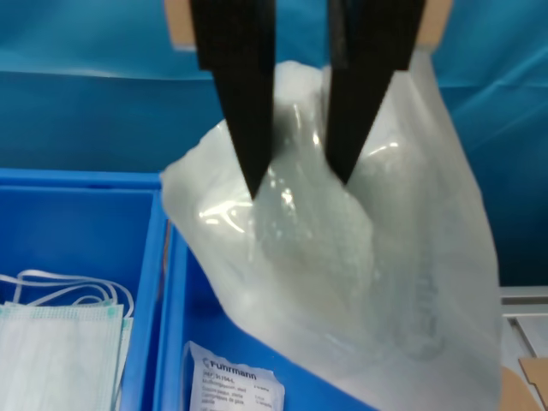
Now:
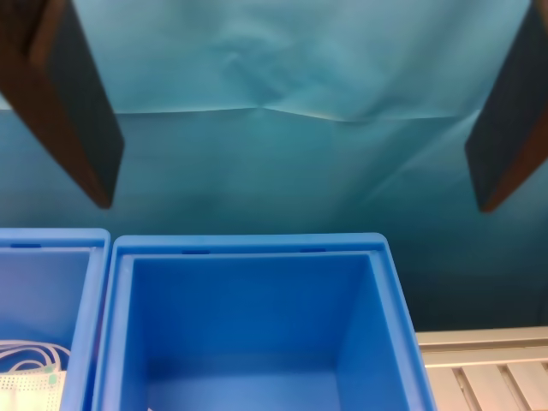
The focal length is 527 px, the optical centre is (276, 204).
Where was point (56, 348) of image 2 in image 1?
[113, 285]
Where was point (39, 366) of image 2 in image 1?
[98, 300]
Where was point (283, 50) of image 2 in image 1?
[319, 19]
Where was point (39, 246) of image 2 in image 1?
[109, 187]
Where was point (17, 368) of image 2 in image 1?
[79, 302]
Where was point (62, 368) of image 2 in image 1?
[118, 302]
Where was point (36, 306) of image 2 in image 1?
[100, 244]
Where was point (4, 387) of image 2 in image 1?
[69, 317]
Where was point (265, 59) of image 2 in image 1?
[301, 28]
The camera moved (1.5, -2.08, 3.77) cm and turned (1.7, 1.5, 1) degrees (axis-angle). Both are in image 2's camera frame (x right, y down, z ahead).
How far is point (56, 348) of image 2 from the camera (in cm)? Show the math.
Same point in image 1: (113, 285)
Lens distortion: small
Corrected for the turn = (113, 285) rotated by (-1.7, -1.5, -1) degrees = (98, 305)
Parallax in y = 305 - 348 = -43 px
Pixels from centre = 305 - 204 = 101 px
Depth = (focal length * move down - pixels from centre * move ahead) / parallax = (527 * (-2.08) - 101 * 3.77) / (-43) = (-1096.16 - 380.77) / (-43) = -1476.93 / (-43) = 34.3 cm
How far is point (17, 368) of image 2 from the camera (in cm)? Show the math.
Same point in image 1: (79, 302)
Lens distortion: small
Corrected for the turn = (79, 302) rotated by (-1.7, -1.5, -1) degrees = (64, 323)
Parallax in x = 64 - 17 = 47 px
Pixels from centre = 64 - 276 = -212 px
Depth = (focal length * move right - pixels from centre * move ahead) / parallax = (527 * 1.5 - (-212) * 3.77) / 47 = (790.5 - (-799.24)) / 47 = 1589.74 / 47 = 33.8 cm
